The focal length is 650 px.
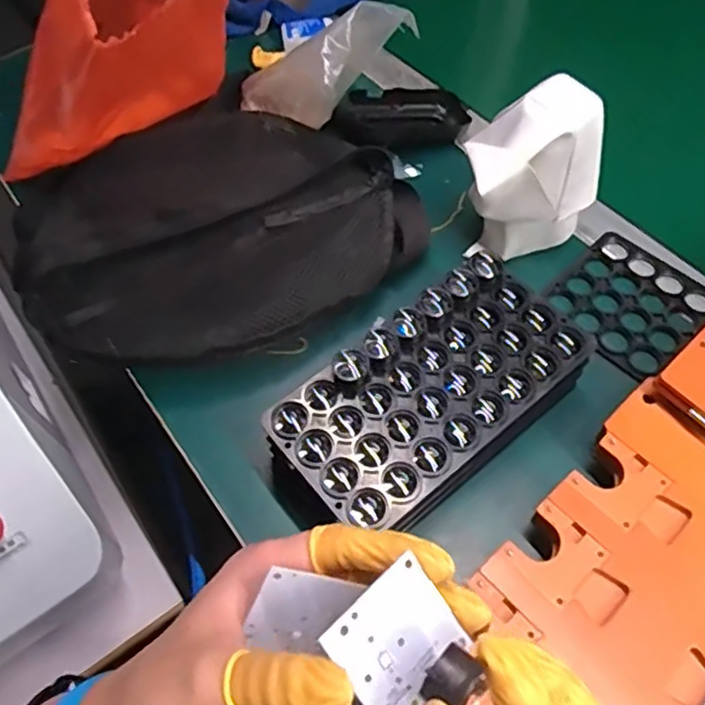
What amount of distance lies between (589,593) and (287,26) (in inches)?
23.33

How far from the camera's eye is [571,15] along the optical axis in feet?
2.84

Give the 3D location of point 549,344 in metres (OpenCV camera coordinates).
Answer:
(0.124, -0.006, 0.417)

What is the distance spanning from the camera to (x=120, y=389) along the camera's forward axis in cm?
112.1

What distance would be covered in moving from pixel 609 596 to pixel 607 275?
9.66 inches

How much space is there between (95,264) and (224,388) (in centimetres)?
14.2

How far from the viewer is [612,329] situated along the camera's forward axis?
47.9 centimetres

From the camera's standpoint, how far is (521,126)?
17.23 inches

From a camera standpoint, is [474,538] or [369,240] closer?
[474,538]

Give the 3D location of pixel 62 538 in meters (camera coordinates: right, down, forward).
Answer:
(-0.232, 0.148, 0.518)

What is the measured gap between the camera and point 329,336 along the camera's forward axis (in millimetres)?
478

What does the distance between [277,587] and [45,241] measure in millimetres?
370

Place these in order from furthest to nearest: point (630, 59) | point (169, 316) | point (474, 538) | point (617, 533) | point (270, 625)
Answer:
point (630, 59) → point (169, 316) → point (474, 538) → point (617, 533) → point (270, 625)

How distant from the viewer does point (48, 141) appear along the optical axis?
20.39 inches

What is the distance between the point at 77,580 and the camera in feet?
1.72

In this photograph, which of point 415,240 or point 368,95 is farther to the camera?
point 368,95

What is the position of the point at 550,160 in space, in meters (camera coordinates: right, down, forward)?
(0.133, -0.130, 0.440)

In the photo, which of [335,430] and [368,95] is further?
[368,95]

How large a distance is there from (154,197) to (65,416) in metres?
0.35

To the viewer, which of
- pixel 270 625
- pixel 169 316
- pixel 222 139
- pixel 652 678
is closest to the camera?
pixel 270 625

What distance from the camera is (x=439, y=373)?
0.41 m

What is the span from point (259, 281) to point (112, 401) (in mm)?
738

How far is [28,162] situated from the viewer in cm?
54.2
